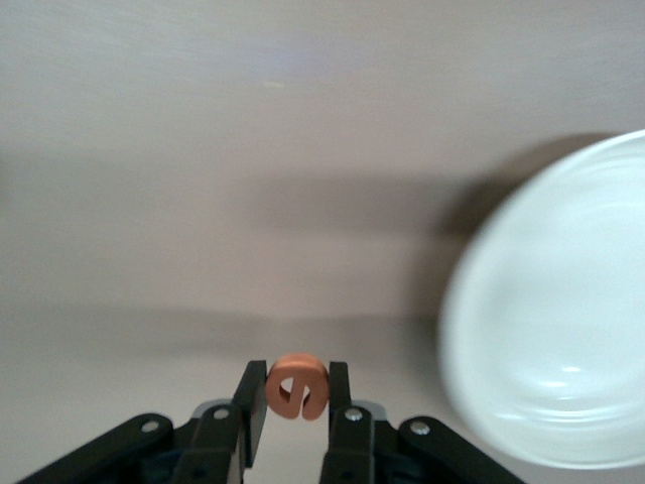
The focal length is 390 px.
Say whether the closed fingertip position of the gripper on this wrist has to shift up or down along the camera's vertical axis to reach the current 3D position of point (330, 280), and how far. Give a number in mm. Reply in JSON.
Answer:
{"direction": "up", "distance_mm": 39}

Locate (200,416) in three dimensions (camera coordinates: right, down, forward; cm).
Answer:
(-3.8, 5.3, 11.8)

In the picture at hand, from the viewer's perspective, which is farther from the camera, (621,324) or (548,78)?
(621,324)

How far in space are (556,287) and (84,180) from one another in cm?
25.8

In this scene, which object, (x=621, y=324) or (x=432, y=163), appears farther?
(x=621, y=324)

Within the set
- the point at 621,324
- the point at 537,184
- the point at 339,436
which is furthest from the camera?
the point at 621,324

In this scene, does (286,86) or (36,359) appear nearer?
(286,86)

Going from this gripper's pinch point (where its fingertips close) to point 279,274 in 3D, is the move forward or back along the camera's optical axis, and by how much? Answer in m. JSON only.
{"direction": "forward", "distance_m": 0.049}

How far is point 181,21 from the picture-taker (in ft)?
0.57

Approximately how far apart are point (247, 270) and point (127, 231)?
6.5cm

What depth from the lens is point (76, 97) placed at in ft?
0.60

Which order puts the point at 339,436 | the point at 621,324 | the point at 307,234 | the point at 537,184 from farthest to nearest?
1. the point at 621,324
2. the point at 307,234
3. the point at 537,184
4. the point at 339,436

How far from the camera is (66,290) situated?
0.21 meters

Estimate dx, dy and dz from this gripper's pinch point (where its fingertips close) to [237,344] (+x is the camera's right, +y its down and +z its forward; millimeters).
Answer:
(-40, -2, 61)

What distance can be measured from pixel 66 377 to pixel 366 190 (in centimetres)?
20.5

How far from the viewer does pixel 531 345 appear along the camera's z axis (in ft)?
0.75

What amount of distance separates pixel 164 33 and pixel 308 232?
114 mm

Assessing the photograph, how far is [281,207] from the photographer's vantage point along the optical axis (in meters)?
0.20

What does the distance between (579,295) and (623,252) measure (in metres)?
0.03

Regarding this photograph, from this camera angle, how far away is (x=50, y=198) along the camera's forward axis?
19.5 cm

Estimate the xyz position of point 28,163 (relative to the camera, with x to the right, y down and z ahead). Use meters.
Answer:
(-0.146, -0.039, 0.190)

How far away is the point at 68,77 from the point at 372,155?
0.485ft

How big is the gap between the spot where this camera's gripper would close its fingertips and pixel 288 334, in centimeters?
6.2

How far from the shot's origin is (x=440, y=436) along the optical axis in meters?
0.11

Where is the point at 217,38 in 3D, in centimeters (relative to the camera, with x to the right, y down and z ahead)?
(-4.9, -9.4, 17.7)

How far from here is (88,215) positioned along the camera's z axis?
0.20 m

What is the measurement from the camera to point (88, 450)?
0.10 meters
